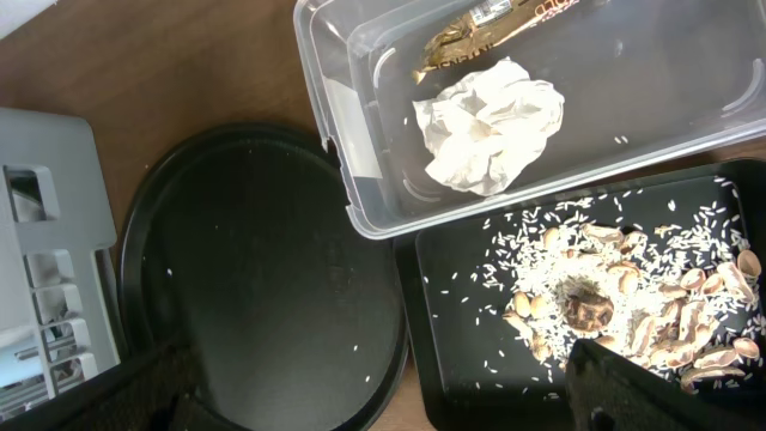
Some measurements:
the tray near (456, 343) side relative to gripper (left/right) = right
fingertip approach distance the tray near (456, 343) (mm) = 204
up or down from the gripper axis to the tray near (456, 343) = down
